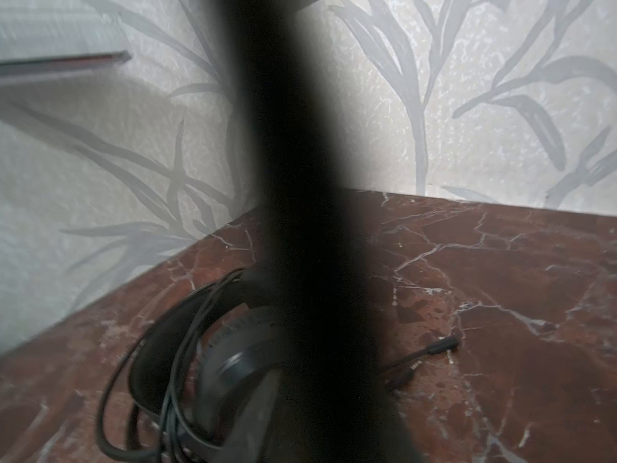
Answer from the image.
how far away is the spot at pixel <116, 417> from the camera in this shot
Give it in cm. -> The spot at pixel <116, 417> sits about 26.4 centimeters away.
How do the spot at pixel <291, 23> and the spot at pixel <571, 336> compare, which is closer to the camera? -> The spot at pixel <571, 336> sits closer.
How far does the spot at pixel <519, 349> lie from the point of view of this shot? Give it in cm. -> Its depth is about 21.8 centimeters.
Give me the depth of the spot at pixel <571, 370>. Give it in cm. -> 19.6 centimeters.
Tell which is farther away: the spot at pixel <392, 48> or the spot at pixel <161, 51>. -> The spot at pixel <161, 51> is farther.
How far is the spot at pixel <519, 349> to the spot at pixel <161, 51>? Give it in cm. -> ~72.6 centimeters
